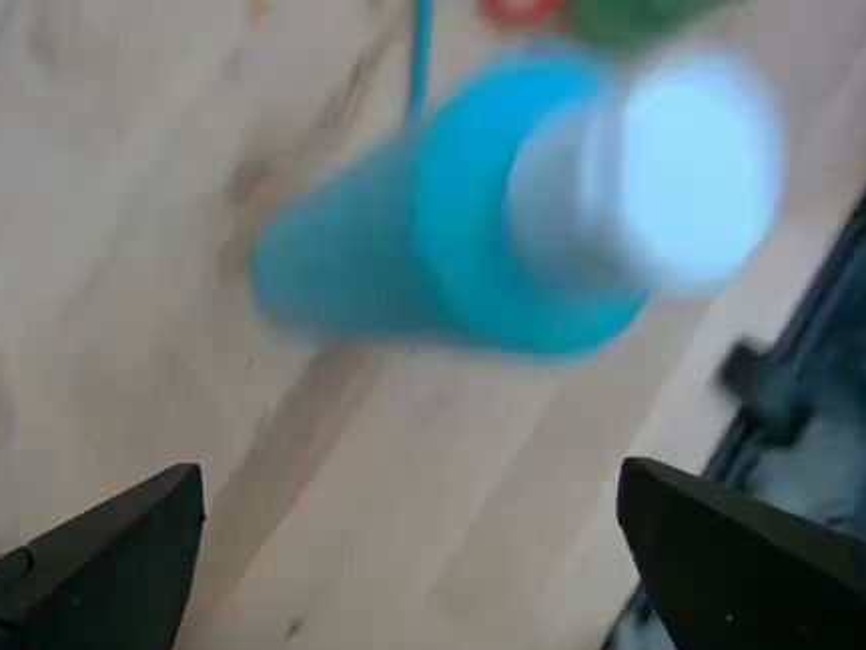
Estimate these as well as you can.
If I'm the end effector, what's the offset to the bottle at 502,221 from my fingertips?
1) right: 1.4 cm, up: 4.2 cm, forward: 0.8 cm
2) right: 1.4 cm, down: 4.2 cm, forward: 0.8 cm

1

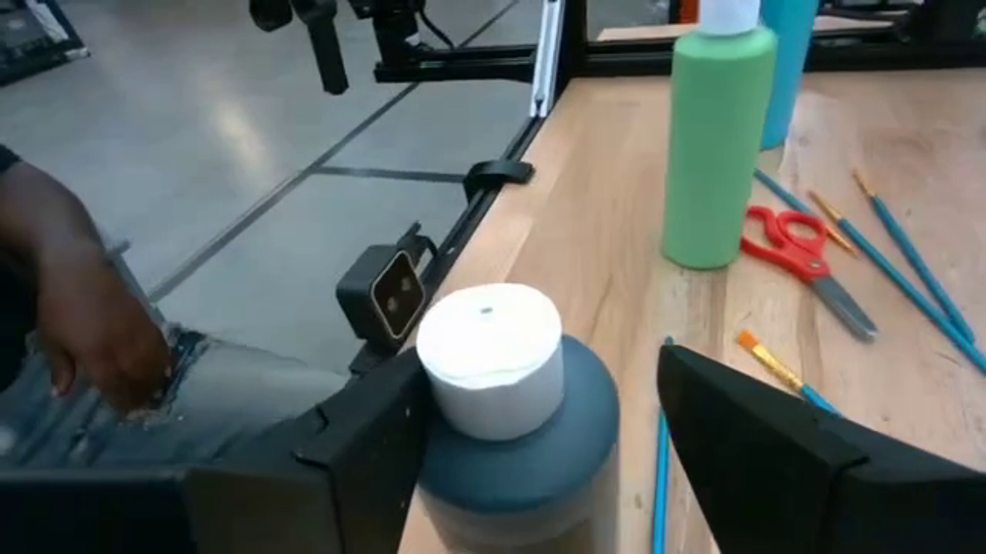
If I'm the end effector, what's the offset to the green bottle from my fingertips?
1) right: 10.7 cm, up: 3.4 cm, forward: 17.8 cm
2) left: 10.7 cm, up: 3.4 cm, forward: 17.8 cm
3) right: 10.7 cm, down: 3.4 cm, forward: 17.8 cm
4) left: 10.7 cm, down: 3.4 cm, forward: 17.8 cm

1

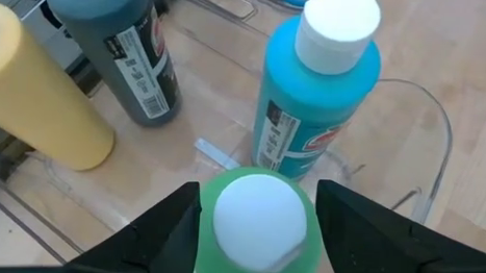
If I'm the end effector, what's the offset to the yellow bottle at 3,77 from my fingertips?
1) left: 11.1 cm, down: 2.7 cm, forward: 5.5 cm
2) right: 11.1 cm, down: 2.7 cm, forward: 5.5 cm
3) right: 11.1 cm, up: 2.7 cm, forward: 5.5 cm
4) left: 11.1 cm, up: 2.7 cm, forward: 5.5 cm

4

